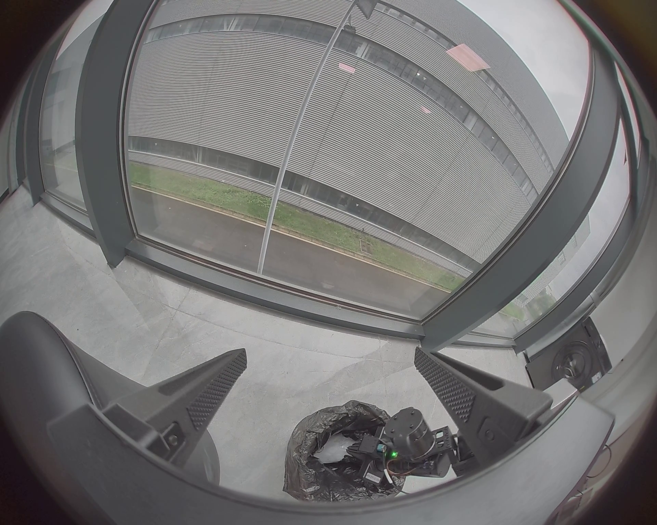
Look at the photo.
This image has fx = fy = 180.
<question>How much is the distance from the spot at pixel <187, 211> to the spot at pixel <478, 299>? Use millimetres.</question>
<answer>~1094 mm</answer>
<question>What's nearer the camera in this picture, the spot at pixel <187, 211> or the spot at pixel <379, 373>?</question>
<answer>the spot at pixel <187, 211></answer>
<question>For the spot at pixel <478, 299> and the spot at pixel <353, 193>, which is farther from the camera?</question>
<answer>the spot at pixel <478, 299></answer>
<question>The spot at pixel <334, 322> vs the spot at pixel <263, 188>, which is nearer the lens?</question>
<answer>the spot at pixel <263, 188></answer>
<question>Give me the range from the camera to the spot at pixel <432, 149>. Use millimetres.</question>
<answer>~347 mm</answer>
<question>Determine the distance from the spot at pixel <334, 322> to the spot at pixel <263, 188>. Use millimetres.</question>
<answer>~523 mm</answer>
